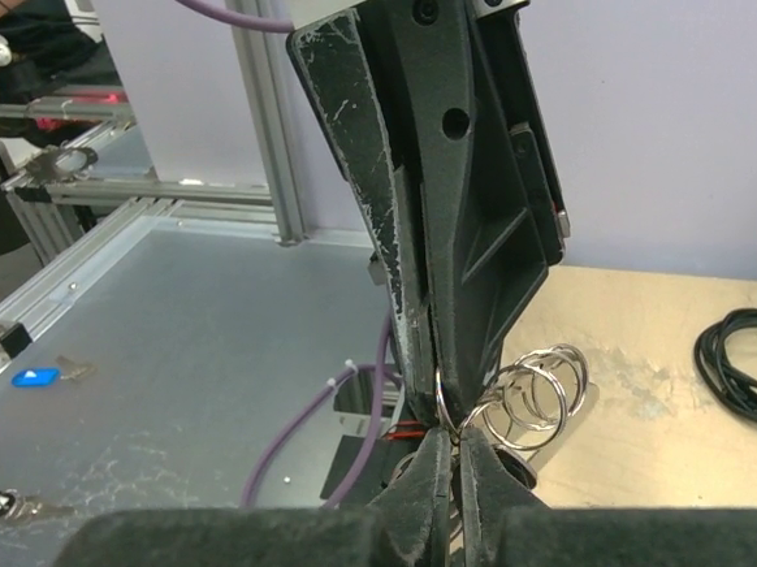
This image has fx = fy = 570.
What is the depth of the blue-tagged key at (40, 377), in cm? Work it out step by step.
Physical span ≈ 4.7 cm
Endpoints: (13, 377), (59, 377)
Span in the image = 59 − 13 = 46 px
Distance = focal length × physical span / span in the image = 570 × 4.7 / 46 = 58.2 cm
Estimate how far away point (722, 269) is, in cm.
72.5
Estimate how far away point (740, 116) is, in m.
0.609
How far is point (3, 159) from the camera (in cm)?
170.2
